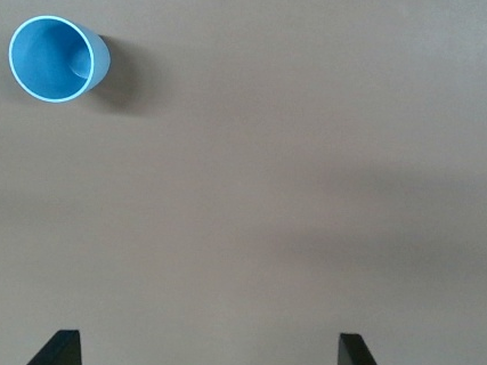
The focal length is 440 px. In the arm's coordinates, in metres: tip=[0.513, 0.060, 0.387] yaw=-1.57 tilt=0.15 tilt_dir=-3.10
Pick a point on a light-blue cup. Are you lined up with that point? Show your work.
Light-blue cup: pixel (58, 57)
Going straight down, the gripper lands at: (227, 148)
Gap right in the picture ≈ -0.186 m
Gap up in the picture ≈ 0.110 m
Picture right, in the arm's axes = (cos(yaw), sin(yaw)) = (cos(-1.57), sin(-1.57)) = (0.001, -1.000)
Picture up, in the arm's axes = (-sin(yaw), cos(yaw)) = (1.000, 0.001)
Move = gap right × picture right + gap up × picture up = -0.186 × (0.001, -1.000) + 0.110 × (1.000, 0.001) = (0.110, 0.186) m
New position = tip + move = (0.513, 0.060) + (0.110, 0.186) = (0.623, 0.246) m
Length of the move = √(0.110² + 0.186²) = 0.216 m
Lined up (within 0.02 m)? 0.216 ≥ 0.02, so no
